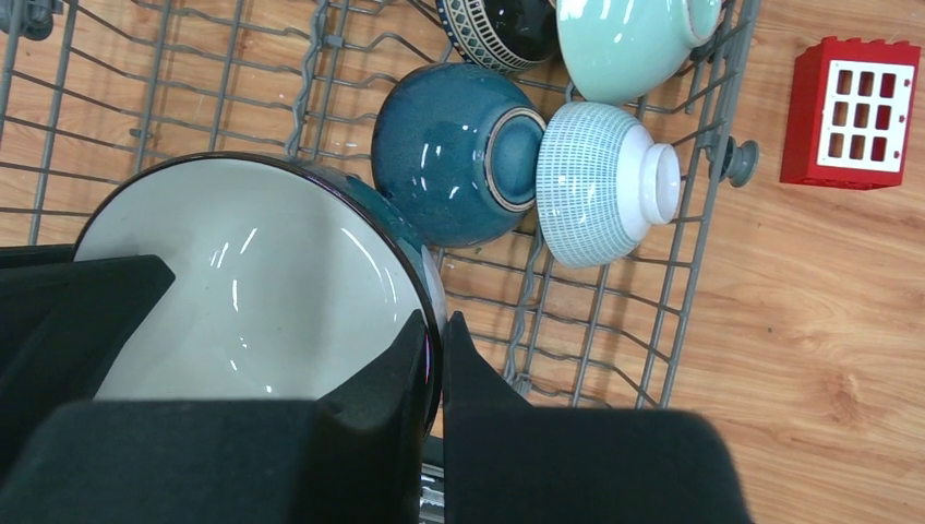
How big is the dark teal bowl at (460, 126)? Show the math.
Actual span ≈ 10.9 cm
Edge pixels: (442, 245), (468, 65)
Span in pixels = √((468 - 442)² + (245 - 65)²) = 182 px
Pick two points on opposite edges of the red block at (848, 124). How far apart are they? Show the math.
Actual span ≈ 10.1 cm
Edge pixels: (841, 186), (859, 40)
Span in pixels = √((859 - 841)² + (186 - 40)²) = 147 px
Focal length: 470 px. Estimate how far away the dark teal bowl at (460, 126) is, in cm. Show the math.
Distance = focal length · actual span / span in pixels = 470 · 10.9 / 182 = 28.1 cm
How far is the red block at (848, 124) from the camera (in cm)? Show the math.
Distance = focal length · actual span / span in pixels = 470 · 10.1 / 147 = 32.3 cm
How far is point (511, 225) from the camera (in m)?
0.295
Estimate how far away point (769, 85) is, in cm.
35.8
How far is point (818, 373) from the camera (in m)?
0.362
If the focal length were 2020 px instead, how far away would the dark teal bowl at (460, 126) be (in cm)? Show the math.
Distance = focal length · actual span / span in pixels = 2020 · 10.9 / 182 = 121.0 cm
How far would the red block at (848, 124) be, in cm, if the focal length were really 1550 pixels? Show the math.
Distance = focal length · actual span / span in pixels = 1550 · 10.1 / 147 = 106.5 cm
